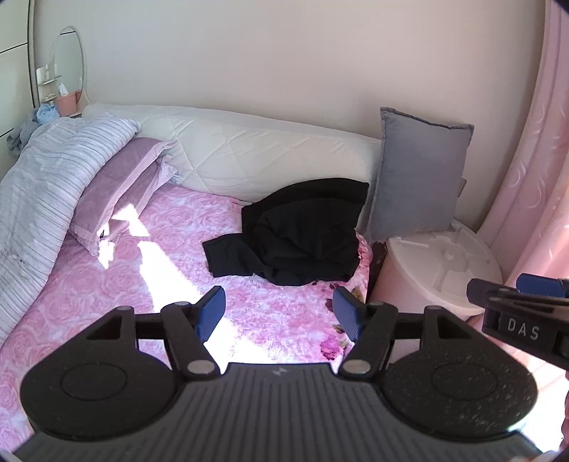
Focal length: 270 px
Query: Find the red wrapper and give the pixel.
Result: Not found
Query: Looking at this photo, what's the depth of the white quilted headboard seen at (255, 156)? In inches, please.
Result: 33.1 inches
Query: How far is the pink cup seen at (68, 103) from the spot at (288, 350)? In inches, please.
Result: 67.8 inches
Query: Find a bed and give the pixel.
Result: (89, 287)
